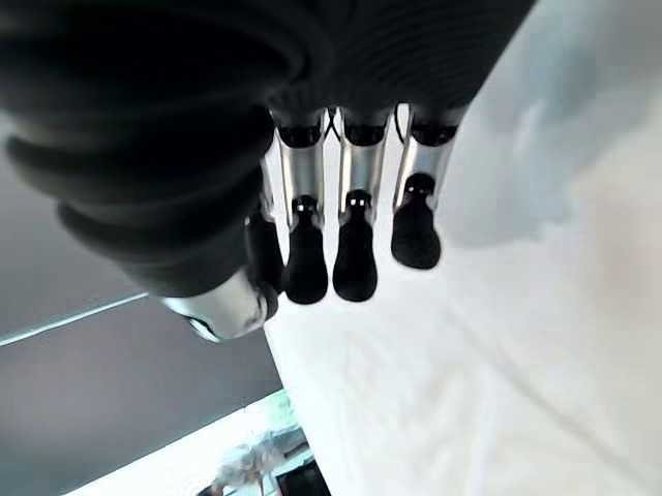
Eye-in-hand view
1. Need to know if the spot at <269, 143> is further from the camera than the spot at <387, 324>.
Nope
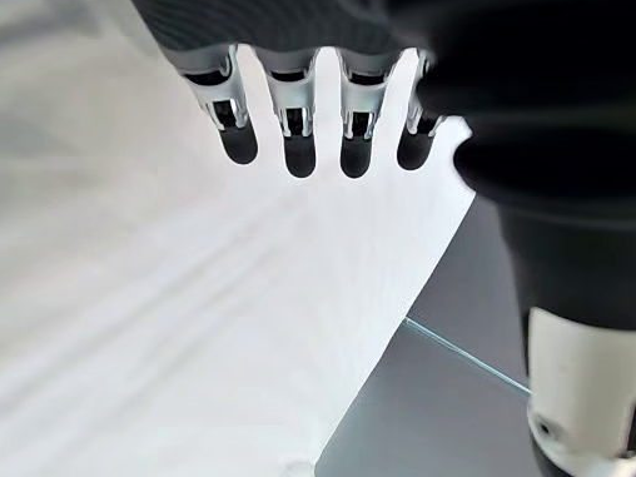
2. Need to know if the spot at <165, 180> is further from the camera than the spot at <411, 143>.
Yep
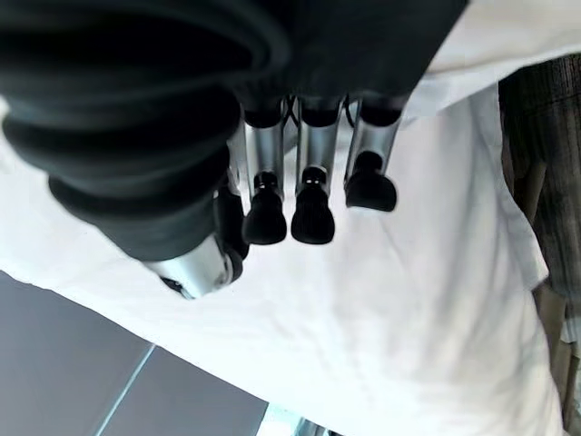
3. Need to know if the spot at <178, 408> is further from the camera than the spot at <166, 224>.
Yep
